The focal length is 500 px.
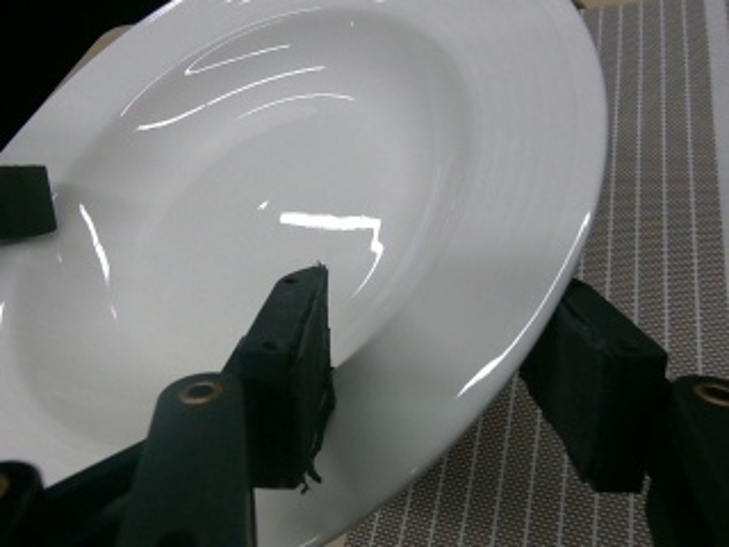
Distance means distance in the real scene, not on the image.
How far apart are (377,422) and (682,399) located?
45 mm

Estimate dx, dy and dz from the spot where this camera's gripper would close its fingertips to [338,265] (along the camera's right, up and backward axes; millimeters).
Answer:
(-21, 9, -30)

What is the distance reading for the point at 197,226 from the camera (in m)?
0.178

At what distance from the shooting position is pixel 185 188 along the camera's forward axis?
188mm

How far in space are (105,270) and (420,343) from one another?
0.137m

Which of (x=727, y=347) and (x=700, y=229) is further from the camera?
(x=700, y=229)

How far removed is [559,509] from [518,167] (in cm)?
16.6

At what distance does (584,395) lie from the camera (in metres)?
0.073

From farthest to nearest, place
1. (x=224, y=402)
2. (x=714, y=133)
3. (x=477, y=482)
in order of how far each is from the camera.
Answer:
1. (x=714, y=133)
2. (x=477, y=482)
3. (x=224, y=402)

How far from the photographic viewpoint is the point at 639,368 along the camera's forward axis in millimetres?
67

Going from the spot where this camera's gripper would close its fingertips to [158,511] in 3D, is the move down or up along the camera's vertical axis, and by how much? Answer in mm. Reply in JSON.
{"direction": "down", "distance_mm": 17}

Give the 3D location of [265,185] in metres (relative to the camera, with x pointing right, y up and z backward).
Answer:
(-0.034, 0.030, -0.173)

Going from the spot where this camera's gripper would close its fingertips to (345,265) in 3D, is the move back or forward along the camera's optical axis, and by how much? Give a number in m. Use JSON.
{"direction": "forward", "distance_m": 0.028}

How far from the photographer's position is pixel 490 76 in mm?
106

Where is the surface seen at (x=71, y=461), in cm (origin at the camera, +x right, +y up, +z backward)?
(-6.4, -4.1, -11.0)

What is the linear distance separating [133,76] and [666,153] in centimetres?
27.0

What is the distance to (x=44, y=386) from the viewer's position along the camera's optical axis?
0.142 meters

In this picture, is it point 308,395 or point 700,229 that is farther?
point 700,229

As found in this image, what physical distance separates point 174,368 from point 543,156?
0.117m

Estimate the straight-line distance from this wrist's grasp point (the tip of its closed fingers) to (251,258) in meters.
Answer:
0.072

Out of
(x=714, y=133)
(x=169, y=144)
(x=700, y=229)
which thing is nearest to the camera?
(x=169, y=144)

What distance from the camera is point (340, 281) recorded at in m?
0.138

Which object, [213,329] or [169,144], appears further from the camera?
[169,144]

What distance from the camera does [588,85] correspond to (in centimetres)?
9.1

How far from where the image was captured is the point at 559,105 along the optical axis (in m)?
0.092

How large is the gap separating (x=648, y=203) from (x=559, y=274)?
21.8 cm

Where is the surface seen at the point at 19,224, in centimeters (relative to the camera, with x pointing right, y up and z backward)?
(-11.3, 1.6, -16.6)
